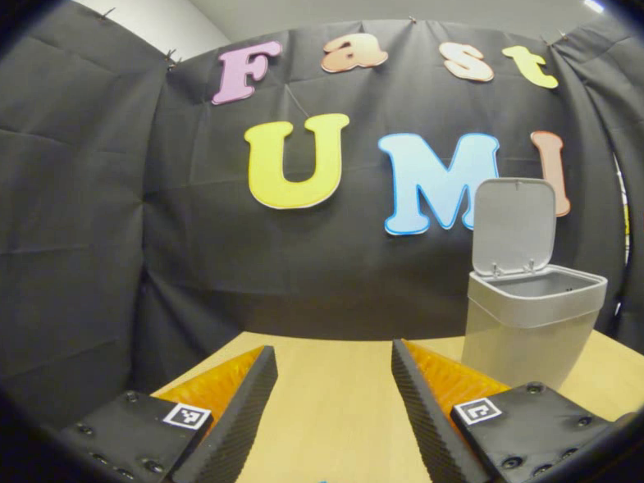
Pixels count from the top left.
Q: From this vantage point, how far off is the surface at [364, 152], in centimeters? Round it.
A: about 80 cm
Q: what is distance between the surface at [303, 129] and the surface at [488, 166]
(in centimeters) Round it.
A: about 66 cm
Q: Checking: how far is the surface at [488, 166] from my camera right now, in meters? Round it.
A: about 0.72 m
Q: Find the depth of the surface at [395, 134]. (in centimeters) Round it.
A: about 78 cm
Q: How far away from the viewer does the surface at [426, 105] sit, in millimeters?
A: about 755 mm
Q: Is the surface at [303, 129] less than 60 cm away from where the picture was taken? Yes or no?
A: no
